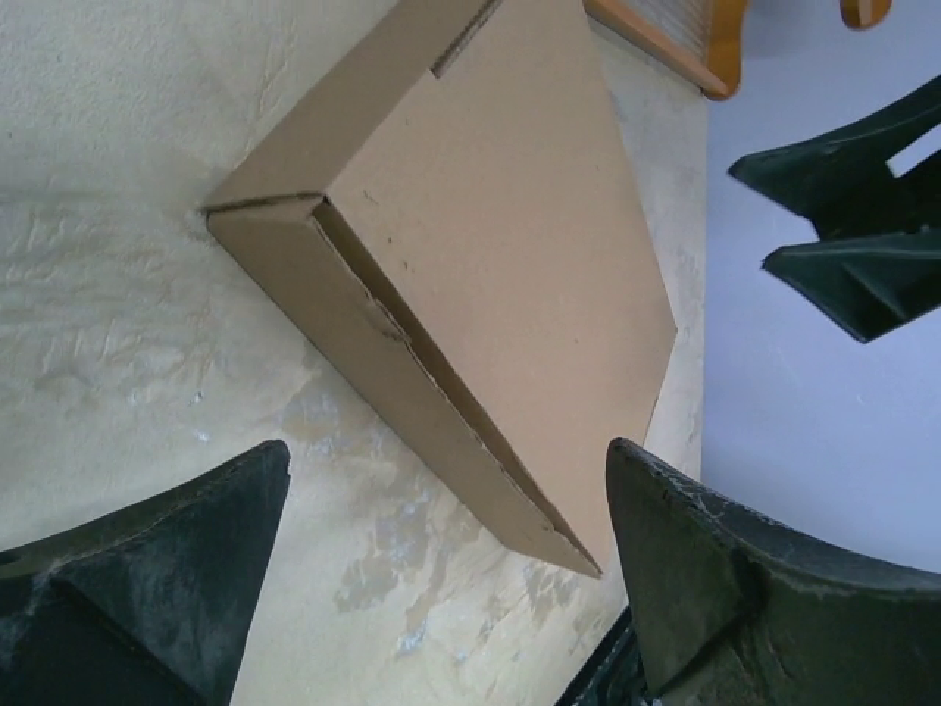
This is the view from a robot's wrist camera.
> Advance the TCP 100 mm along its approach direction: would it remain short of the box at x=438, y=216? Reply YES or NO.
NO
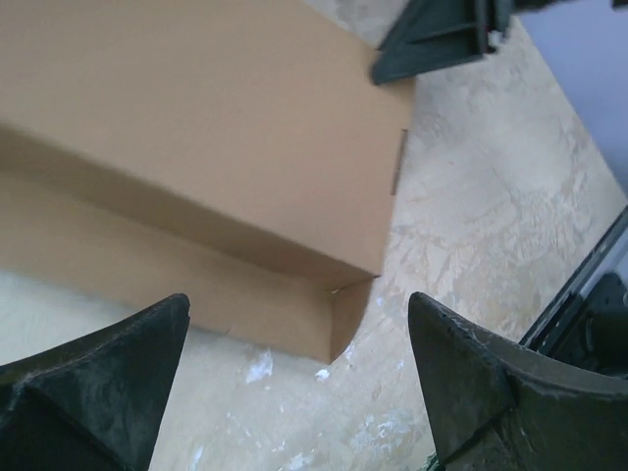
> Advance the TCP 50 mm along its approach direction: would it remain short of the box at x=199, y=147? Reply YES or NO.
YES
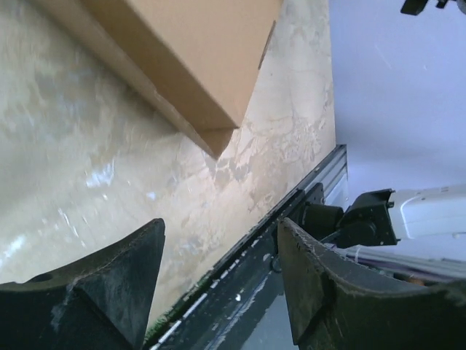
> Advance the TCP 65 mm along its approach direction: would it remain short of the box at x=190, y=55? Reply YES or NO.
YES
